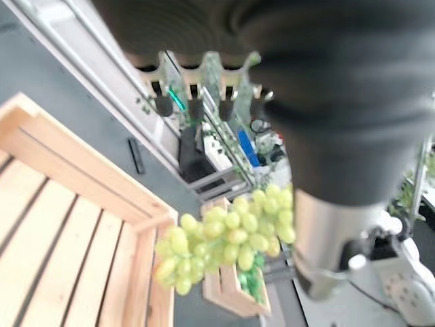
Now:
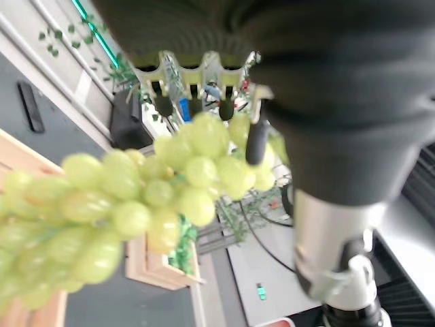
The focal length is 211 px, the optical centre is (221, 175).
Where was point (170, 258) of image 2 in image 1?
[242, 284]
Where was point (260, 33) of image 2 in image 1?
on the gripper
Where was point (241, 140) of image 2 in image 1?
hidden
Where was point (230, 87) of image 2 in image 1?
on the gripper
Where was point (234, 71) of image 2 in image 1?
on the gripper
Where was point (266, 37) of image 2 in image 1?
on the gripper
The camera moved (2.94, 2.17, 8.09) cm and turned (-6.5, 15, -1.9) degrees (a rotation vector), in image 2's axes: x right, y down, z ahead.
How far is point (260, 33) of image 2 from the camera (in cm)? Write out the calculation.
In image 1: it moves with the camera, so can't triangulate
Estimated depth ≈ 5.4 cm
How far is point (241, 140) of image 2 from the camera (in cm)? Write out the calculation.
In image 1: hidden, so can't triangulate
Estimated depth ≈ 12.8 cm
